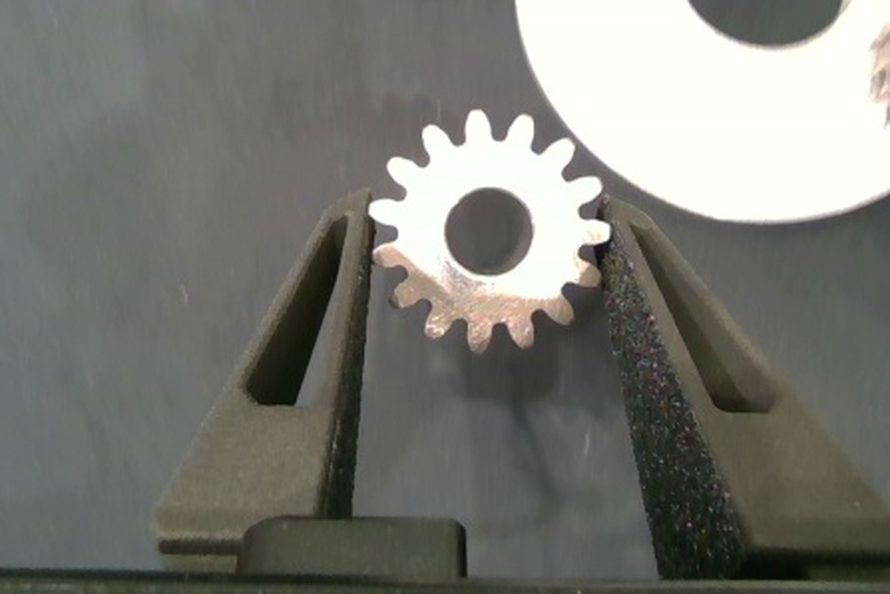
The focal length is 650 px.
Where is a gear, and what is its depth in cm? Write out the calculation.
Location: (490, 301)
Edge pixels: (475, 110), (501, 324)
Span in the image = √((501 − 475)² + (324 − 110)²) = 216 px
Actual span ≈ 3.6 cm
Distance = focal length × actual span ÷ span in the image = 650 × 3.6 ÷ 216 = 10.8 cm
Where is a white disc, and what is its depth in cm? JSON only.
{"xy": [733, 124], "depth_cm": 18.0}
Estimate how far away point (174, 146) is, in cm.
19.0
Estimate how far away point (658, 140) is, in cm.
18.1
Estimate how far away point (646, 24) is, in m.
0.183
